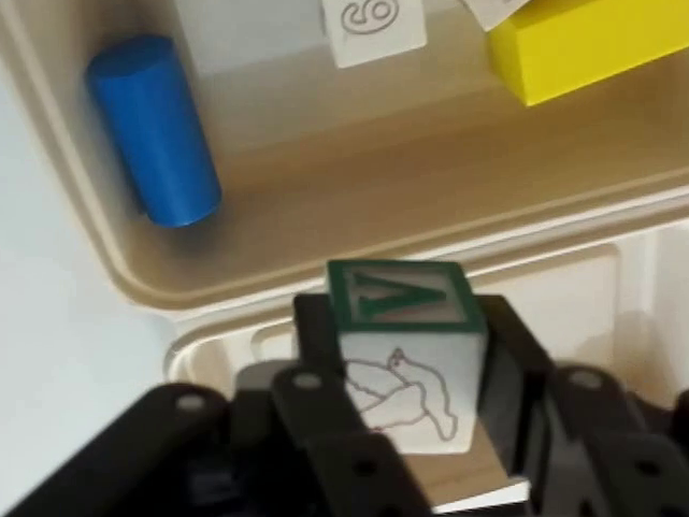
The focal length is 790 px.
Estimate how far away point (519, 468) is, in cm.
14.0
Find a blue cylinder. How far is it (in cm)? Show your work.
Pixel: (135, 79)
Edges: (121, 42), (189, 223)
Span in the image = sqrt((189 - 121)**2 + (223 - 42)**2) = 193 px
True span ~ 6.4 cm
Distance = focal length * true span / span in the image = 790 * 6.4 / 193 = 26.2 cm
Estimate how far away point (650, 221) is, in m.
0.29
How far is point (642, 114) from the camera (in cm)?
28.6
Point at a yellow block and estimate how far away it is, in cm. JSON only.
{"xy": [589, 30], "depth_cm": 23.3}
